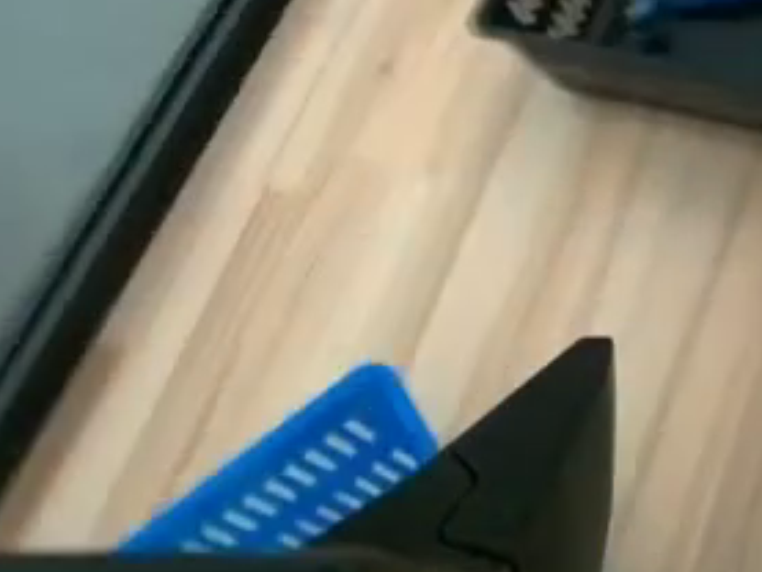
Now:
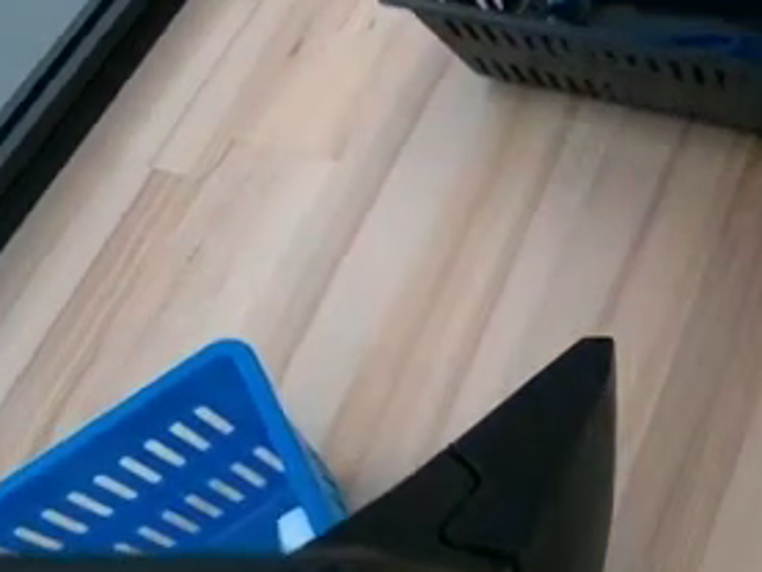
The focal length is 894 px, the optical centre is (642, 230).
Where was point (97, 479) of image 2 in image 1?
[267, 484]
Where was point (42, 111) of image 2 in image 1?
[164, 136]
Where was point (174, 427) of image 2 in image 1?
[329, 438]
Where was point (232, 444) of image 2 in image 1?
[374, 449]
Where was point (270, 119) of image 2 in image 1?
[370, 136]
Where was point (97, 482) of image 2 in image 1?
[267, 487]
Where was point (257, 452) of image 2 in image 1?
[394, 454]
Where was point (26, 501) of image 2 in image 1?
[212, 504]
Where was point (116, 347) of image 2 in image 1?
[252, 354]
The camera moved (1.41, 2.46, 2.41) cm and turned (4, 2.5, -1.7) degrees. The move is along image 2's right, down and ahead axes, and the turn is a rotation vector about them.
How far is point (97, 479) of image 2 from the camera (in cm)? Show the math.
In image 1: (267, 484)
Lens distortion: small
Corrected for the turn = (267, 484) rotated by (-4, -2.5, 1.7) degrees = (202, 546)
Shift in x = 202 − 97 = 105 px
Pixels from centre = 202 − 642 = -440 px
Depth = (focal length × move right − pixels from centre × move ahead) / shift = (894 × 1.41 − (-440) × 2.41) / 105 = (1260.54 − (-1060.4)) / 105 = 2320.94 / 105 = 22.1 cm
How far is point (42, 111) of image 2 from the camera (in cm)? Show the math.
In image 1: (164, 136)
Lens distortion: too large to triangulate
Depth ≈ 32.1 cm
